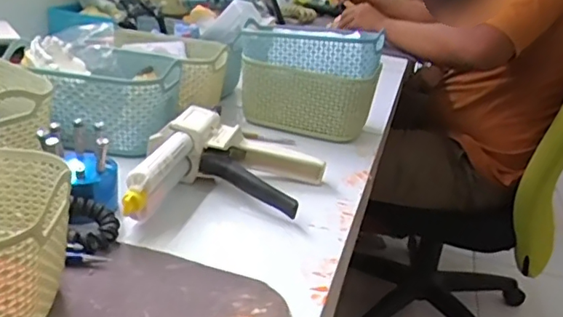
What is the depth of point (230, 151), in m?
0.47
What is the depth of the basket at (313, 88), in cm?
69.7
